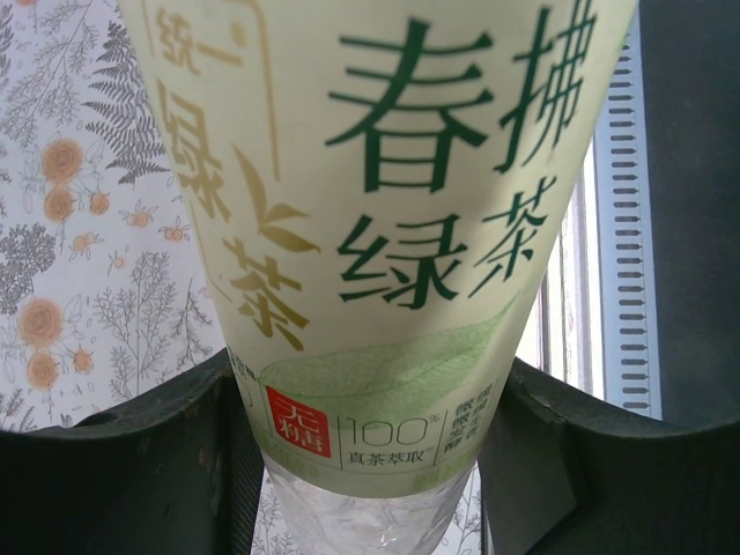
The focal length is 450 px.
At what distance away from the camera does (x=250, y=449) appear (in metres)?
0.11

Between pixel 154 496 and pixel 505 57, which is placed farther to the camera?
pixel 154 496

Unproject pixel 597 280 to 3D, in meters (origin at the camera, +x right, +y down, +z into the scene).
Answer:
(0.181, 0.002, 0.353)

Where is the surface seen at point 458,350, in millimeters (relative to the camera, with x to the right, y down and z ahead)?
(15, 11, 71)

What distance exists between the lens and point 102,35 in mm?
417

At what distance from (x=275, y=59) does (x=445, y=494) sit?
99 mm

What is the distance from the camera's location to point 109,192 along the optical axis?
0.40 metres

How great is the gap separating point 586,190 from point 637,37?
0.14m

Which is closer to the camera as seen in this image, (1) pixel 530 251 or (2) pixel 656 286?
(1) pixel 530 251

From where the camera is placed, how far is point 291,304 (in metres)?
0.06

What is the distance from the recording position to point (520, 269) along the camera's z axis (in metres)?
0.07

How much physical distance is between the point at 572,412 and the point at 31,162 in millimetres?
495

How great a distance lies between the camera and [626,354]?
0.34 m

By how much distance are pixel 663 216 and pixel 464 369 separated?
35.8cm

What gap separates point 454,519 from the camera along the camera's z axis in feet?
1.14

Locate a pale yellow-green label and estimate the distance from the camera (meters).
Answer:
[382,231], 0.054 meters

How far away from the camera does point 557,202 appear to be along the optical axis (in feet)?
0.20

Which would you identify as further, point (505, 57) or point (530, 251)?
point (530, 251)
